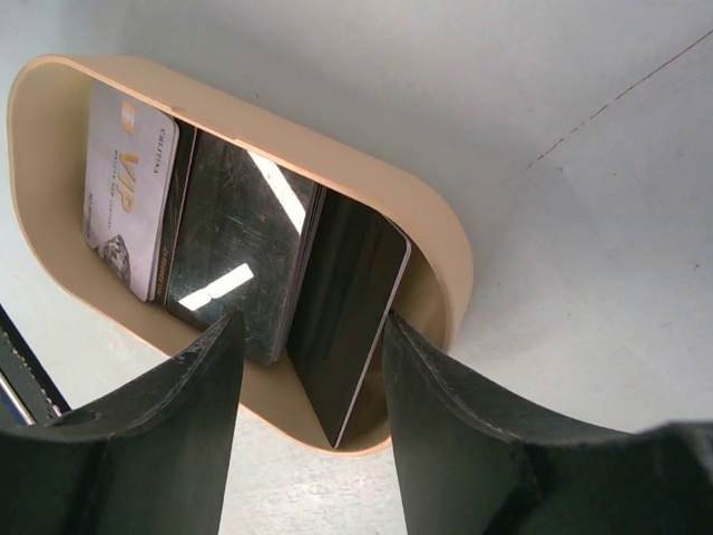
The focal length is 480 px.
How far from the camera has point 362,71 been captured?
0.164 m

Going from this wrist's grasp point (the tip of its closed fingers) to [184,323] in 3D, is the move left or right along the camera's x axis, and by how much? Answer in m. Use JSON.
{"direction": "left", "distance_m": 0.061}

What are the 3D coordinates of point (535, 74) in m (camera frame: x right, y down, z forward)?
(0.052, -0.057, 0.145)

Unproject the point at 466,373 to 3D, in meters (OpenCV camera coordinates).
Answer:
(0.022, 0.021, 0.099)

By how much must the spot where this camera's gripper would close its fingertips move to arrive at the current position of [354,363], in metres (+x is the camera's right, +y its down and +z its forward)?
(0.013, 0.015, 0.011)

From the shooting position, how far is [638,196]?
5.79 inches

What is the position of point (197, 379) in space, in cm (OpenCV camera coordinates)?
(-3.0, 2.1, 8.9)

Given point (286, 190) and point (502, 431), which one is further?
point (286, 190)

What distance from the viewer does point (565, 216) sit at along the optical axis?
0.515 ft

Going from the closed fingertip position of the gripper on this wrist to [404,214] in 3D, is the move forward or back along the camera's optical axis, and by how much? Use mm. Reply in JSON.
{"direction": "back", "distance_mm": 19}

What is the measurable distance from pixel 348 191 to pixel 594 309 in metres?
0.094

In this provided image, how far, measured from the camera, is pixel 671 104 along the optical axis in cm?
13.6

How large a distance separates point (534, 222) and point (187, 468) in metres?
0.129

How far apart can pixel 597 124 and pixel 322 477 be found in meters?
0.202

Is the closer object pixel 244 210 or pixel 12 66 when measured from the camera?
pixel 244 210

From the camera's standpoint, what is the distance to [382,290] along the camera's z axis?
0.145 m

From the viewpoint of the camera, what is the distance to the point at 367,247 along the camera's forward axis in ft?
0.485

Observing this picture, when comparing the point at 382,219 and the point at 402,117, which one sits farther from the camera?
the point at 402,117

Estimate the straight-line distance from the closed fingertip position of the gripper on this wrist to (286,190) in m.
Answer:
0.045

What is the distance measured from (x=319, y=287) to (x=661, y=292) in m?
0.107

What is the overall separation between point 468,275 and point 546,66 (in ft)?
0.217

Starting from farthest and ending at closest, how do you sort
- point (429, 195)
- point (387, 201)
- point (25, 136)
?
point (25, 136) > point (429, 195) > point (387, 201)

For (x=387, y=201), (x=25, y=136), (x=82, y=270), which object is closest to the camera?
(x=387, y=201)

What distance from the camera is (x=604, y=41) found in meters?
0.136

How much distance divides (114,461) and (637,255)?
15.4cm

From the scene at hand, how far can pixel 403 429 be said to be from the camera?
0.371ft

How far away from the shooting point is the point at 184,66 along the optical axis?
7.48 inches
